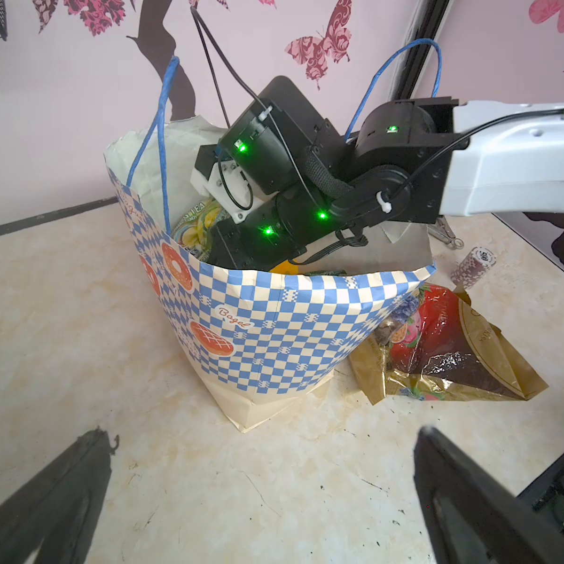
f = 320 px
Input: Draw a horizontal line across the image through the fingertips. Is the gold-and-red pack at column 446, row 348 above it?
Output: Yes.
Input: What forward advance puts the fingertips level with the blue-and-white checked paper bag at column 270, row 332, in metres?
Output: 0.166 m.
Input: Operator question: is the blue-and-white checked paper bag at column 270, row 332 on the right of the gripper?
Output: Yes.
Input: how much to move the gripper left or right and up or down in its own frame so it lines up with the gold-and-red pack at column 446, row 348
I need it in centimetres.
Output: The in-plane displacement from the gripper axis to the gold-and-red pack at column 446, row 348 amounts to 26.3 cm to the right and 19.9 cm down.
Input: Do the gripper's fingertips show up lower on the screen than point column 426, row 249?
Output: Yes.
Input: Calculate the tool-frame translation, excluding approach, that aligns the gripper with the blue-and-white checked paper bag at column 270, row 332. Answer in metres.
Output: Go 0.013 m to the right and 0.086 m down.
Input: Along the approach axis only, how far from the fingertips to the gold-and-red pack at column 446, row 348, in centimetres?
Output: It's 28.1 cm.
